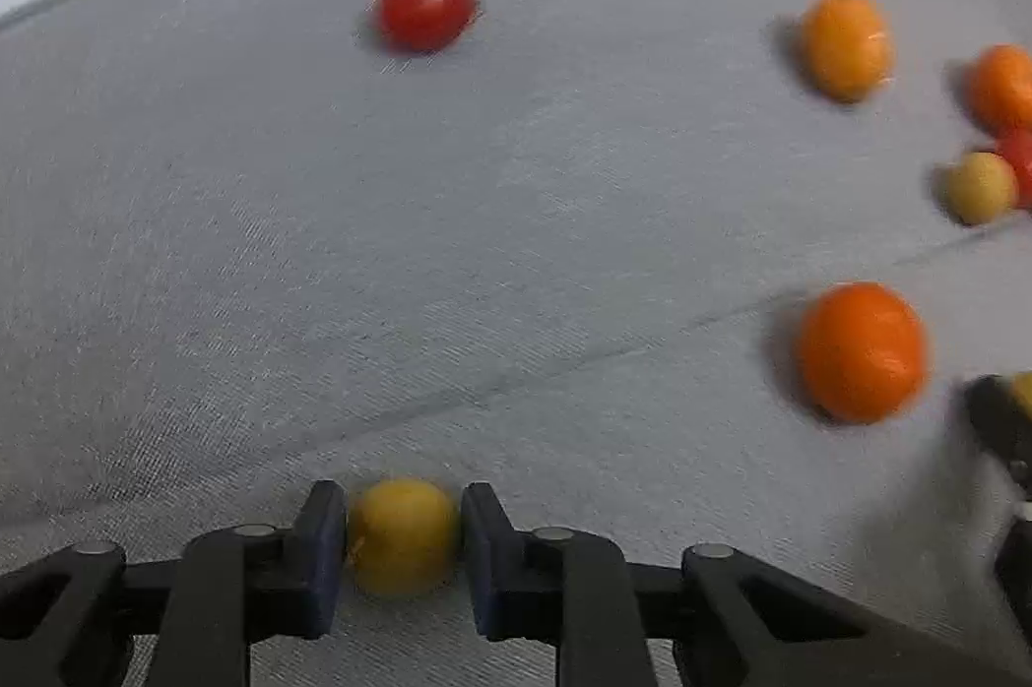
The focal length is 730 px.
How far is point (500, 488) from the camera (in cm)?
16.9
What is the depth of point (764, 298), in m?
0.188
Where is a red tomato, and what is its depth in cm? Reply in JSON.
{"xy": [425, 5], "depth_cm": 21.7}
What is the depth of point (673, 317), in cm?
18.6
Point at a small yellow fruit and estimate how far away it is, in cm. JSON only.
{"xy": [404, 548], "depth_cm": 13.7}
